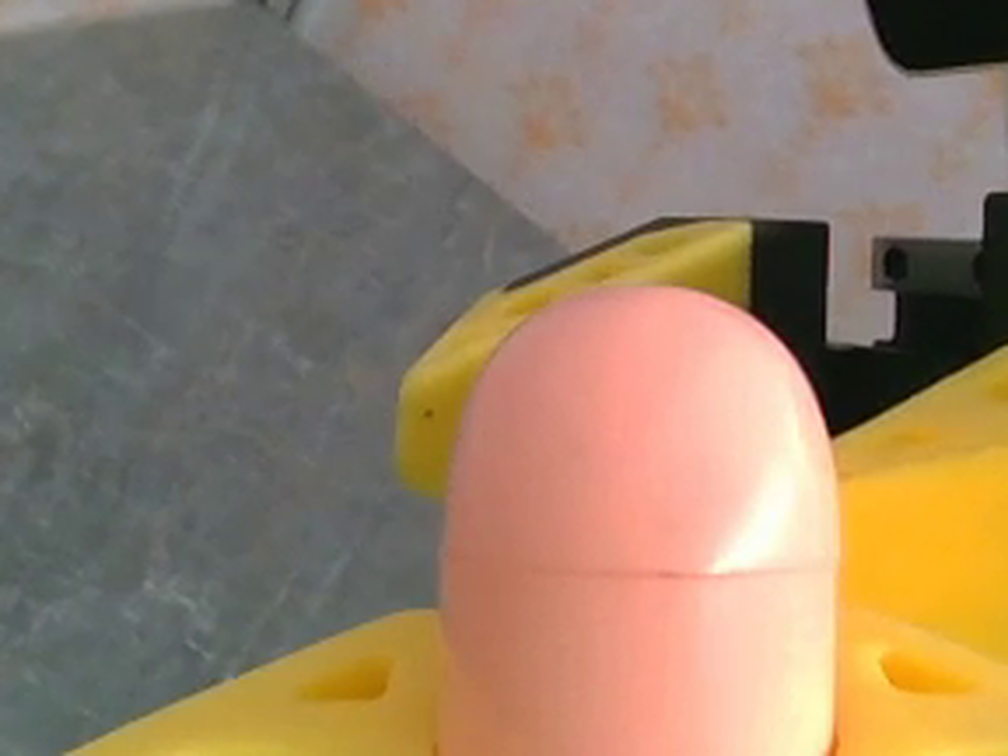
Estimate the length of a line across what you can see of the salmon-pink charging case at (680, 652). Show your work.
True size ≈ 1.9 cm
Opposite edges: (447, 648), (835, 656)
Apparent size = sqrt((835 - 447)^2 + (656 - 648)^2) = 388 px
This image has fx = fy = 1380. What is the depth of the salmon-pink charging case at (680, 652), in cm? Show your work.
Distance = focal length * true size / apparent size = 1380 * 1.9 / 388 = 6.8 cm
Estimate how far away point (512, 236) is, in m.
0.760
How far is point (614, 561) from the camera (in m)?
0.063
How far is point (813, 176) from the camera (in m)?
0.764
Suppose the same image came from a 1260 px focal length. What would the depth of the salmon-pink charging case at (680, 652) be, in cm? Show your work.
Distance = focal length * true size / apparent size = 1260 * 1.9 / 388 = 6.2 cm
